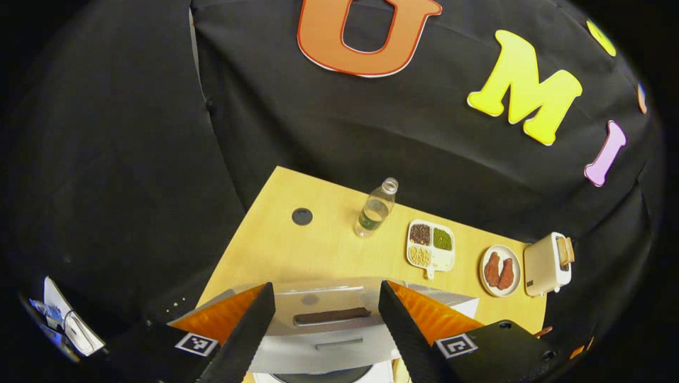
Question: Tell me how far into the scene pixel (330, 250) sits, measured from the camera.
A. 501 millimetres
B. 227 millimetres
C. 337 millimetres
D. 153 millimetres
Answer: A

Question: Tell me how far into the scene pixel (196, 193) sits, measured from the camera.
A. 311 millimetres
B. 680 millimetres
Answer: B

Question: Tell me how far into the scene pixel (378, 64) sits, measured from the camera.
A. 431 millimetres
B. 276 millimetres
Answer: A

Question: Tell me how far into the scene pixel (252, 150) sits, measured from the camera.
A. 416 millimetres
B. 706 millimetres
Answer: B

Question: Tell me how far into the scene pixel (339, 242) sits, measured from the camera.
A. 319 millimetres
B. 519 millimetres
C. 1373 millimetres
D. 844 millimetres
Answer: B

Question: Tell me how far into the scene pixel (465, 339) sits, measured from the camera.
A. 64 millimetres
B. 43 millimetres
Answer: A

